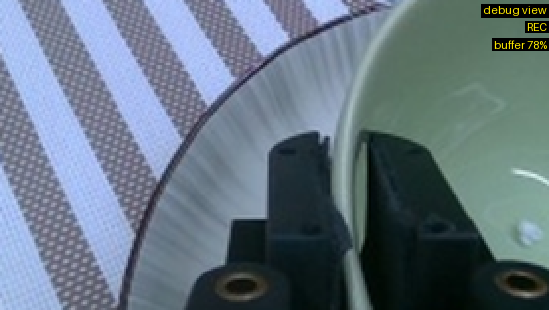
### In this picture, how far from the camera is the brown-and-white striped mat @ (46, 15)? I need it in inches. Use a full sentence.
The range from the camera to the brown-and-white striped mat @ (46, 15) is 7.6 inches.

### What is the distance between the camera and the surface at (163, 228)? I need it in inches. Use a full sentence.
The surface at (163, 228) appears at a camera distance of 5.2 inches.

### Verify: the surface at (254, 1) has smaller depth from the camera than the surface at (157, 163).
no

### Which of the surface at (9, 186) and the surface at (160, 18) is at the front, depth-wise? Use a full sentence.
Depth-wise, of the surface at (9, 186) and the surface at (160, 18), the nearer is the surface at (9, 186).

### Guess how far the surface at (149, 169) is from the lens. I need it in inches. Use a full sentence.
The camera's distance to the surface at (149, 169) comes out to 6.7 inches.

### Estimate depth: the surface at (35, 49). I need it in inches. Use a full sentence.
The surface at (35, 49) has a depth from the camera of 7.4 inches.

